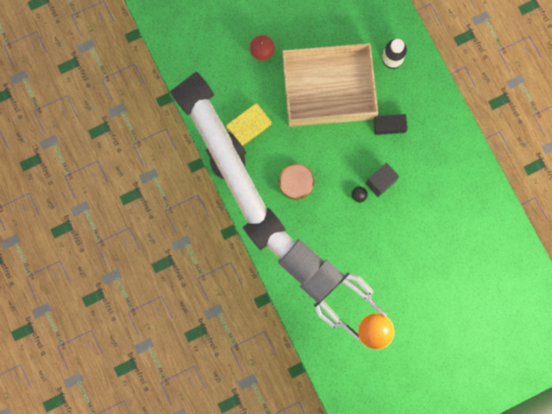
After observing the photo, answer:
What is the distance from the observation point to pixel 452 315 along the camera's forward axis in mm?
2430

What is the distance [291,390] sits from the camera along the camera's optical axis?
3.042 m

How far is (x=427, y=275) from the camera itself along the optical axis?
2446mm

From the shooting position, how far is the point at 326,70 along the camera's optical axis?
99.42 inches

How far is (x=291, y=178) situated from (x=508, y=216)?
53.9cm

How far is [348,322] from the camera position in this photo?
2426 mm

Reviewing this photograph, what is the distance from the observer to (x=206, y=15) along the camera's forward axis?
8.365 ft

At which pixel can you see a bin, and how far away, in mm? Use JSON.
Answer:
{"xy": [329, 84], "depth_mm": 2519}

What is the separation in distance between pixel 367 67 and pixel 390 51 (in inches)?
3.82

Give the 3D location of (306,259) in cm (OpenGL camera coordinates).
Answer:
(6.6, -11.3, -218.8)

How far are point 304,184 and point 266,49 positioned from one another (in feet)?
1.132

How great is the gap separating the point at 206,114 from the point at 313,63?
472mm

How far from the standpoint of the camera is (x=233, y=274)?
121.96 inches

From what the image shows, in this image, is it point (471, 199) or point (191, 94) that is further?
point (471, 199)

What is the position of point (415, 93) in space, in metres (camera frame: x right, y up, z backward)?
(0.347, 0.282, -2.520)

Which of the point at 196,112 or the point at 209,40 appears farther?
the point at 209,40

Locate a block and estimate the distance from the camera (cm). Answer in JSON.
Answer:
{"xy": [382, 179], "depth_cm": 241.4}

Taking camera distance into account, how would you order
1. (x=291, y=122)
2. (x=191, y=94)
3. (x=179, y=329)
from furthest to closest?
(x=179, y=329), (x=291, y=122), (x=191, y=94)

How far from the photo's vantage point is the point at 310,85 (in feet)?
8.263
